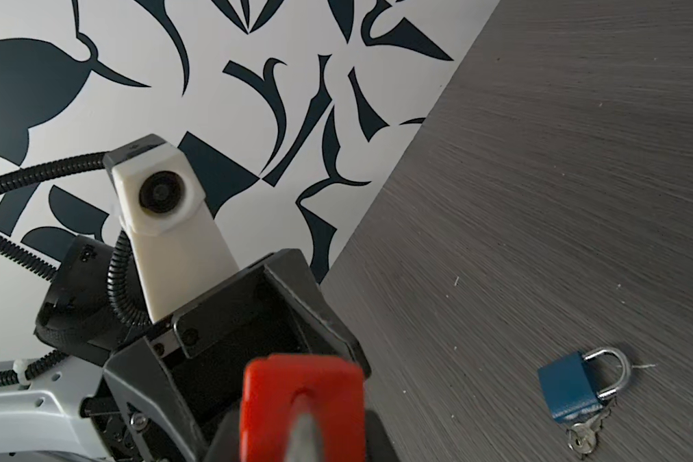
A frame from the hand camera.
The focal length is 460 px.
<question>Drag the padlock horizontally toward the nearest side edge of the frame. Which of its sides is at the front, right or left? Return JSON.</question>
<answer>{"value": "right"}</answer>
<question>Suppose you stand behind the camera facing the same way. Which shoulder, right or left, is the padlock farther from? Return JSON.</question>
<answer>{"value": "left"}</answer>
